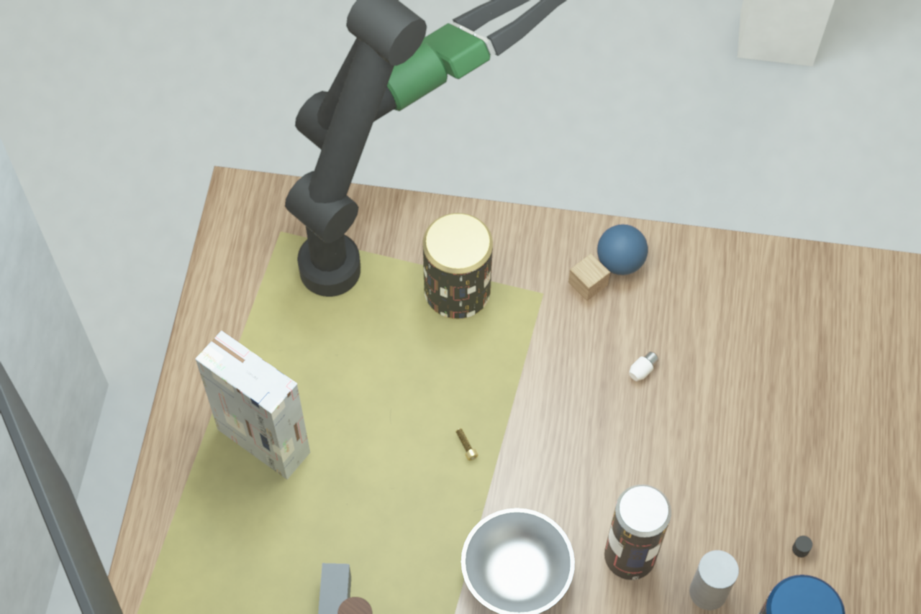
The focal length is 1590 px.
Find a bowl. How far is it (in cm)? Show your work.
Pixel: (517, 561)
Endpoints: (462, 561), (573, 561)
Apparent size = 573 - 462 = 111 px
Real size: about 11.2 cm
Distance = focal length * real size / apparent size = 1590 * 11.2 / 111 = 160.4 cm
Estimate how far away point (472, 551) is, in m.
1.60
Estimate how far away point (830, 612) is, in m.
1.48
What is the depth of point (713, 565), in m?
1.54
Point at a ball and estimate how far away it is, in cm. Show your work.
Pixel: (622, 249)
Endpoints: (604, 231), (640, 267)
Apparent size = sqrt((640 - 604)^2 + (267 - 231)^2) = 51 px
Real size: about 5.5 cm
Distance = focal length * real size / apparent size = 1590 * 5.5 / 51 = 171.5 cm
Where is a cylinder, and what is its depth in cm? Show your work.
Pixel: (714, 580)
Endpoints: (696, 571), (731, 589)
Apparent size = sqrt((731 - 696)^2 + (589 - 571)^2) = 39 px
Real size: about 3.7 cm
Distance = focal length * real size / apparent size = 1590 * 3.7 / 39 = 150.8 cm
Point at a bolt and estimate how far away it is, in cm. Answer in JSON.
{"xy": [467, 446], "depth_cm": 166.5}
